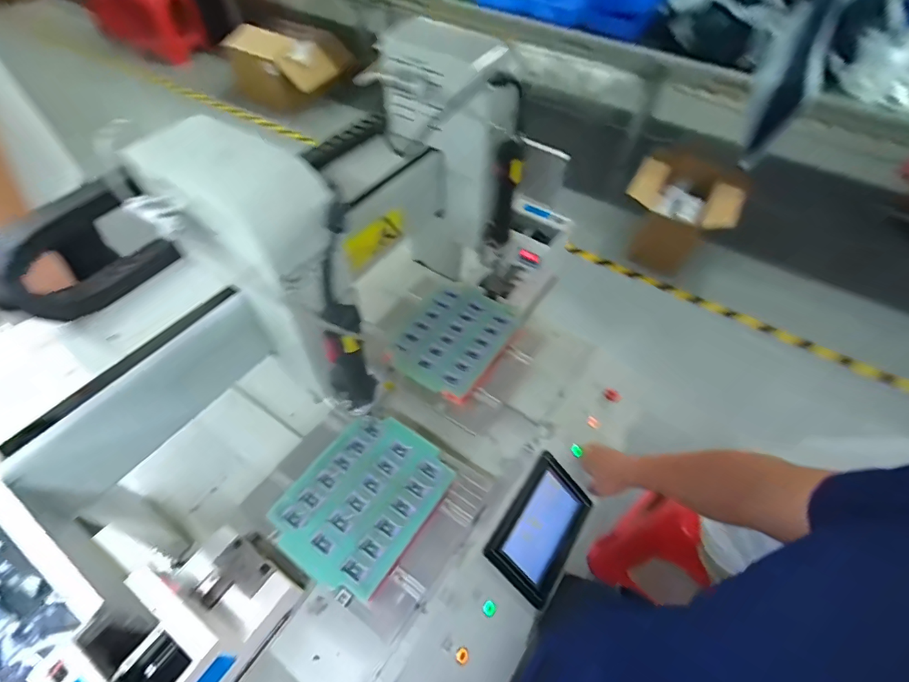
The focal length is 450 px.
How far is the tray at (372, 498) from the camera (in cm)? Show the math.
Endpoints: (414, 431), (306, 575)
Real span ≈ 25.1 cm
Apparent span = √((414 - 306)² + (575 - 431)²) = 180 px
Depth = focal length × real span / apparent span = 450 × 25.1 / 180 = 62.8 cm
